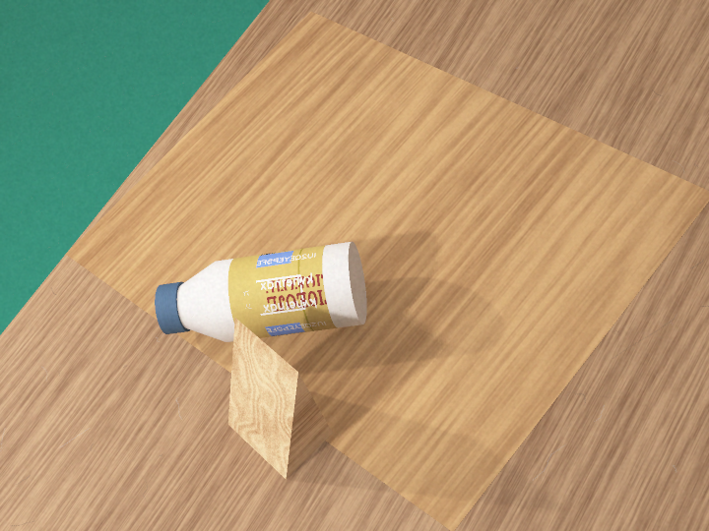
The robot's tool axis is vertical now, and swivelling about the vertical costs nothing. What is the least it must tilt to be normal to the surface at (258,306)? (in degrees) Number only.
47
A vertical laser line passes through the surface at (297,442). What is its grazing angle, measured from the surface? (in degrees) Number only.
0
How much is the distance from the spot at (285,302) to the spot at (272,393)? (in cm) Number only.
6.0
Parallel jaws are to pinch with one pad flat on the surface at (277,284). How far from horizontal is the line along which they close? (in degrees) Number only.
69
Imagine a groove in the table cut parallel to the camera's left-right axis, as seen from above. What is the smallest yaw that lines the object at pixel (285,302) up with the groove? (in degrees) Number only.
1
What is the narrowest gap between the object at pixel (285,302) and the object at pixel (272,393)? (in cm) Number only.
1.9
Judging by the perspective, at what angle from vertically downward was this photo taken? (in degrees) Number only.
36
